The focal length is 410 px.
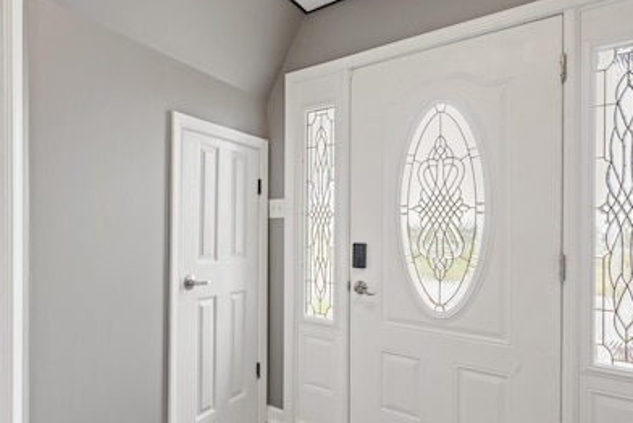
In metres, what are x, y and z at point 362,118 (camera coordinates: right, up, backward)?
(0.24, 0.53, -2.45)

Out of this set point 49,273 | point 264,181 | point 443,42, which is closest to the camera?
point 49,273

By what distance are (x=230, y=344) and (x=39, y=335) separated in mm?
1166

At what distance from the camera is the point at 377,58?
240 cm

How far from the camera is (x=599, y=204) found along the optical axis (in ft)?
6.24

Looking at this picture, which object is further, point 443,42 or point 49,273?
point 443,42

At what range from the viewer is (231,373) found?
2.39 meters

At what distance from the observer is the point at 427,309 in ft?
7.30

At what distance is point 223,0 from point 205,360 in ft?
6.32

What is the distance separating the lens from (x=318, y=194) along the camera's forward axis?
8.58 ft

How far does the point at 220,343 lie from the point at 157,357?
1.49ft

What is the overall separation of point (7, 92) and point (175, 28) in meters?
0.96

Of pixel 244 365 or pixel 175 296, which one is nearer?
pixel 175 296

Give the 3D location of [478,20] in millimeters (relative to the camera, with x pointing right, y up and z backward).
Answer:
(756, 916, -2139)

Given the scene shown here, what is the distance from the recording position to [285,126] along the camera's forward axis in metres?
2.70

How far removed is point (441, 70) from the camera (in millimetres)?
2231

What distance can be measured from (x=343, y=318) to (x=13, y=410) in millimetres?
1689

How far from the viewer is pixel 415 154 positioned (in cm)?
230

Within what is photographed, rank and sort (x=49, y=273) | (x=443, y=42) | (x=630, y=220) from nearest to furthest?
(x=49, y=273) → (x=630, y=220) → (x=443, y=42)

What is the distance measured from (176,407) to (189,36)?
1.89m

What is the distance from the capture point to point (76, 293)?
1.55 meters

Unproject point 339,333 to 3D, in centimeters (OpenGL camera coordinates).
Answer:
(12, -73, -246)
